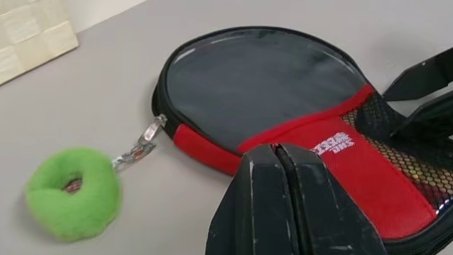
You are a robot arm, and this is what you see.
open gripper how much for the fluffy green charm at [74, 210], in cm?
approximately 5.6 cm
